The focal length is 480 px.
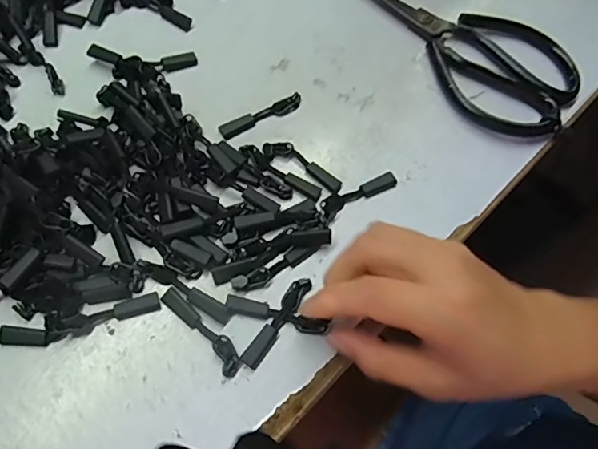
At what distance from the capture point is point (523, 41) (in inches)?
14.35

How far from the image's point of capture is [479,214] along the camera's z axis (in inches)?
12.07

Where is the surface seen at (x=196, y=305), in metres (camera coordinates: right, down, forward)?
(-0.056, 0.044, 0.260)

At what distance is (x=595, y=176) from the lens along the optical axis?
106.8cm

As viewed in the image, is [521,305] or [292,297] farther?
[292,297]

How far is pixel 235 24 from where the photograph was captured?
0.35 meters

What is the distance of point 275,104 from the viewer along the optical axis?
1.052 ft

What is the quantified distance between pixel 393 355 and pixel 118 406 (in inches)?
5.42

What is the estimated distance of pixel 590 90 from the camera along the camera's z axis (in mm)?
360

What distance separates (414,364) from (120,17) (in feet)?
0.99

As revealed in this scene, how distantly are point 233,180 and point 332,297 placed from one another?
4.18 inches

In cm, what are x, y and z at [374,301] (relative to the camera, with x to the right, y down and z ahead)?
(3.3, 3.4, 21.5)

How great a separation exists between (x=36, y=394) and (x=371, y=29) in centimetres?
31.8

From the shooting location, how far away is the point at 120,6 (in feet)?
1.13

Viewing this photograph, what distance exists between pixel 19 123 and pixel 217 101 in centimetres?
12.2

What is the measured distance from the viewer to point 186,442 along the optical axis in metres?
0.23

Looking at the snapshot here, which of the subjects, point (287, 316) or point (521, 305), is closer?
point (521, 305)

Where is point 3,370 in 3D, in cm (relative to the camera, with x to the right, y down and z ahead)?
(-14.9, 7.3, 23.9)

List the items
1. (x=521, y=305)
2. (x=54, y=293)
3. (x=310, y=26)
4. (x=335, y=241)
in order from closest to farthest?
(x=521, y=305) → (x=54, y=293) → (x=335, y=241) → (x=310, y=26)

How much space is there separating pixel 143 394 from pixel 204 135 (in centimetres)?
15.7

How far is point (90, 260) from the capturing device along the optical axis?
25.6cm

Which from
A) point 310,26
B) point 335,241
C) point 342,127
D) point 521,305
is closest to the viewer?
point 521,305
